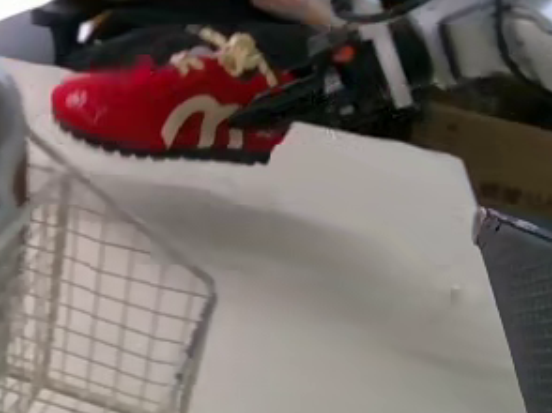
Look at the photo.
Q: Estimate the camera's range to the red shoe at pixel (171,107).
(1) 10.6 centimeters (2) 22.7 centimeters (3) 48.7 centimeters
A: 3
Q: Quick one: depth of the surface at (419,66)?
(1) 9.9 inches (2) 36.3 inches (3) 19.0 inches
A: 3
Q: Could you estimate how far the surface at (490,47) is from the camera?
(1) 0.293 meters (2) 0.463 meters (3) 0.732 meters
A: 2
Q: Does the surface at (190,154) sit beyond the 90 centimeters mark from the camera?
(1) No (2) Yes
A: 1
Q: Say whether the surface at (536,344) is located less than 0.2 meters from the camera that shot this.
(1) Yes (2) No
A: 1
